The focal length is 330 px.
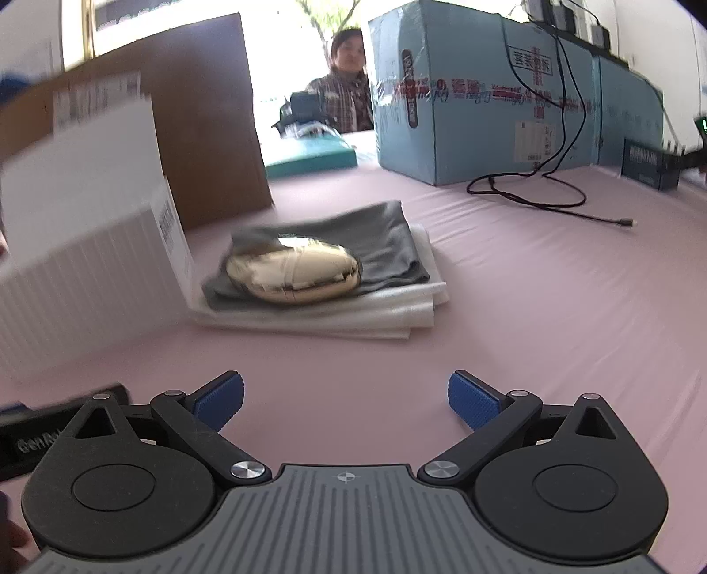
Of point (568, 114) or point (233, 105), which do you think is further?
point (568, 114)

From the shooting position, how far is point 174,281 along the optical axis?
0.220m

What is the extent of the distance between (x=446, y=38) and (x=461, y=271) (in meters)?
0.347

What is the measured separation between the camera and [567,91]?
0.441 meters

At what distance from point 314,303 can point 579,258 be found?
0.811 ft

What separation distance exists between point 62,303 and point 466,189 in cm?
48.7

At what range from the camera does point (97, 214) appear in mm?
257

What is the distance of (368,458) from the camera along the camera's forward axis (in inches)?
5.25

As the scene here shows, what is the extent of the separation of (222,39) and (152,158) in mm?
185

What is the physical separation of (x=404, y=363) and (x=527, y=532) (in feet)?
0.471

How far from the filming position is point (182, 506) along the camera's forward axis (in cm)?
4.3

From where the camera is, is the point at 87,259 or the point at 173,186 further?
the point at 173,186

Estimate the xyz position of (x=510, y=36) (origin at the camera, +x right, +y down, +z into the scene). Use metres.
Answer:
(0.266, -0.417, 0.355)

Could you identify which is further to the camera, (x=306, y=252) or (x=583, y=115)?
(x=583, y=115)

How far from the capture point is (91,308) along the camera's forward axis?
0.647ft

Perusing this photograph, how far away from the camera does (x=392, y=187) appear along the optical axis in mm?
462

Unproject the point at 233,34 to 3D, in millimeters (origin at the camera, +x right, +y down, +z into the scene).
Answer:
(-136, -323, 295)

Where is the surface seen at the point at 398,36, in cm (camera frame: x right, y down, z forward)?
(7.8, -36.8, 35.8)

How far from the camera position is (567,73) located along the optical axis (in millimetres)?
421

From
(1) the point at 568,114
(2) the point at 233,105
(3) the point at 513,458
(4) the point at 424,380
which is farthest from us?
(1) the point at 568,114

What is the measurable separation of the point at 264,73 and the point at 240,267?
3.685 m

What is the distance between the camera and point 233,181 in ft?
1.312

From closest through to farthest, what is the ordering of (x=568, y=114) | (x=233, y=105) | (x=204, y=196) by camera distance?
(x=233, y=105) → (x=204, y=196) → (x=568, y=114)
